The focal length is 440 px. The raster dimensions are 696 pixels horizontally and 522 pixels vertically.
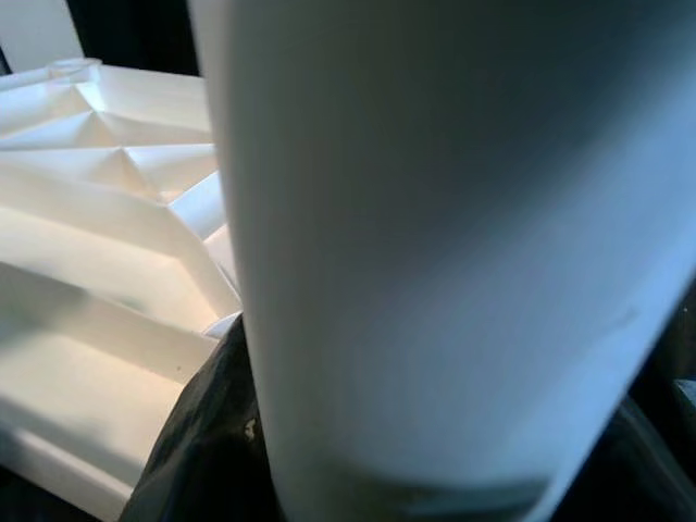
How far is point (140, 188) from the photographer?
0.269 m

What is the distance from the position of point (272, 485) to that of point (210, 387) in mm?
16

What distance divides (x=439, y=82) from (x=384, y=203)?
1.3 centimetres

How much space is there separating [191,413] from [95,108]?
1.394ft

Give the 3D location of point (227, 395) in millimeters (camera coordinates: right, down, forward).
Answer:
(-17, 20, 62)

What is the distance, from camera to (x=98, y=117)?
0.360 m

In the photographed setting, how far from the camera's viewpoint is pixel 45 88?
409 mm

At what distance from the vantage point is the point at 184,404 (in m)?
0.064

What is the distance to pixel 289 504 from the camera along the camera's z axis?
2.40 inches

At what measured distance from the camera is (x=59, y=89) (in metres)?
0.407

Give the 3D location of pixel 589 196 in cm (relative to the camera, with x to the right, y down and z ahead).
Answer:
(2.6, -0.6, 4.7)

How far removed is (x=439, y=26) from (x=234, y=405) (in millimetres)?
53

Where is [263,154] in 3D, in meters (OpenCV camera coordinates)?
(-0.009, -0.011, 0.049)

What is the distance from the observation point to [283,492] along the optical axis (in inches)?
2.40

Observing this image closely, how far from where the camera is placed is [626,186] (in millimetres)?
47

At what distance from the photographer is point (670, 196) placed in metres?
0.048

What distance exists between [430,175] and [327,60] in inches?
0.61

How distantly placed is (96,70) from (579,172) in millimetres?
504
